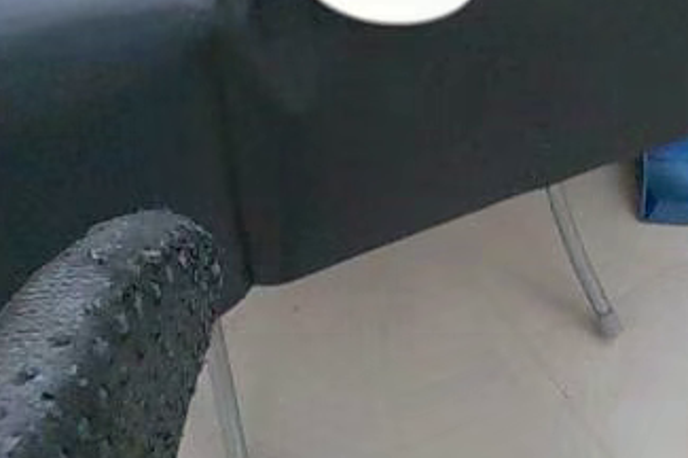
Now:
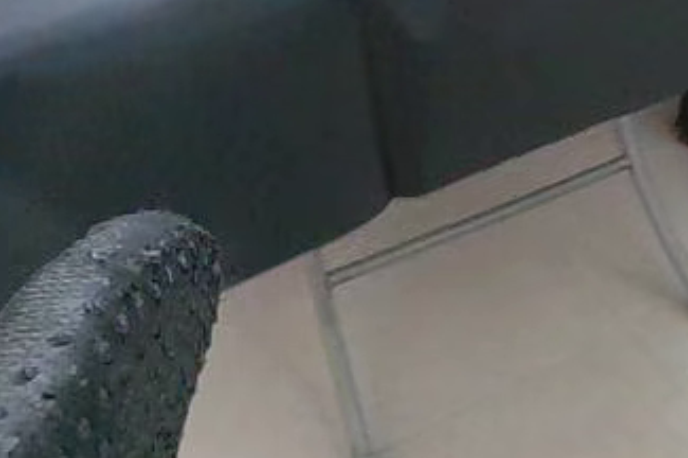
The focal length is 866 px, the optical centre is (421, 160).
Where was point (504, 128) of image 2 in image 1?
[400, 210]
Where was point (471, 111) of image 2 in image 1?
[359, 192]
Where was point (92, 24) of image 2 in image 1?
out of view
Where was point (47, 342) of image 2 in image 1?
on the gripper
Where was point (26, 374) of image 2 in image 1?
on the gripper
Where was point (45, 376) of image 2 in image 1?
on the gripper
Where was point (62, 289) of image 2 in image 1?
on the gripper
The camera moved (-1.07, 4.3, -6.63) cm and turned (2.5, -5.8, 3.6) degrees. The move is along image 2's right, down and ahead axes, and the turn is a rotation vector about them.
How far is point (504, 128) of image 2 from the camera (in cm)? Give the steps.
Match in image 1: (400, 210)
Lens distortion: small
Without the rotation = (400, 210) rotated by (-2.5, 5.8, -3.6) degrees = (492, 247)
Shift in y = 247 - 128 = 119 px
Pixels from centre = 247 - 160 = 87 px
Depth = (focal length * move down - pixels from centre * move ahead) / shift = (866 * 4.3 - 87 * (-6.63)) / 119 = (3723.8 - (-576.81)) / 119 = 4300.61 / 119 = 36.1 cm
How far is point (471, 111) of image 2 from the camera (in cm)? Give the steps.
Match in image 1: (359, 192)
Lens distortion: small
Without the rotation = (359, 192) rotated by (-2.5, 5.8, -3.6) degrees = (450, 231)
Shift in y = 231 - 111 = 120 px
Pixels from centre = 231 - 160 = 71 px
Depth = (focal length * move down - pixels from centre * move ahead) / shift = (866 * 4.3 - 71 * (-6.63)) / 120 = (3723.8 - (-470.73)) / 120 = 4194.53 / 120 = 35.0 cm
